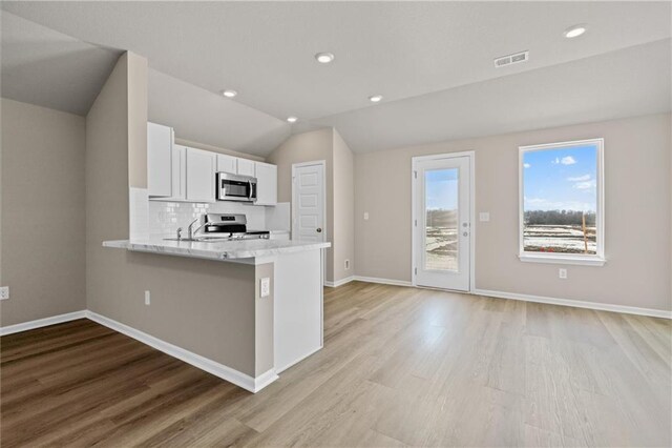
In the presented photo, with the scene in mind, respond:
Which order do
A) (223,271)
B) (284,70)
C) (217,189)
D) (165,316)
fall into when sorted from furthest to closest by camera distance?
1. (217,189)
2. (284,70)
3. (165,316)
4. (223,271)

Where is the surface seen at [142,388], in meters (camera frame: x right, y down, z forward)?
(-1.31, 1.11, 2.10)

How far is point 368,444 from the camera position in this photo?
157cm

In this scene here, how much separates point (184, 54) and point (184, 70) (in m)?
0.37

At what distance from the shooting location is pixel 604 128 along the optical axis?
12.8 feet

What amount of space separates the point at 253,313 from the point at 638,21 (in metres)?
3.61

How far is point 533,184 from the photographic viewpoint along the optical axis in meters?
4.38

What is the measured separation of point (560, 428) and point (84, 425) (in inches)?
103

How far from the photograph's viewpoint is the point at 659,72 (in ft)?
10.2

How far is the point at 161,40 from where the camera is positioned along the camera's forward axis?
2678 mm

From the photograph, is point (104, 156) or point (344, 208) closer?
point (104, 156)

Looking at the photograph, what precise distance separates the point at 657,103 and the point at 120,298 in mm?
6178

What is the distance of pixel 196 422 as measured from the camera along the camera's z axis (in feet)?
5.73

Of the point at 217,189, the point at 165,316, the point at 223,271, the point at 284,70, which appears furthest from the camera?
the point at 217,189

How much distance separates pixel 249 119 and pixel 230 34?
7.16ft

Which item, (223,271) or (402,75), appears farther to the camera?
(402,75)

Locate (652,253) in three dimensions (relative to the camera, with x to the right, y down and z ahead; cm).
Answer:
(372, 35, 365)

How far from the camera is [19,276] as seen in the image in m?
3.21

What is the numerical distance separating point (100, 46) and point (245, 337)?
2.87 metres

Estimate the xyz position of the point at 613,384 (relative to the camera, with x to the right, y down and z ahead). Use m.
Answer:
(1.90, 1.10, 2.13)

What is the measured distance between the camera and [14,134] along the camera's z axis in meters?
3.16

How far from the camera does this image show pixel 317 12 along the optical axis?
2289mm

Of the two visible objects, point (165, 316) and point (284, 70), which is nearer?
point (165, 316)
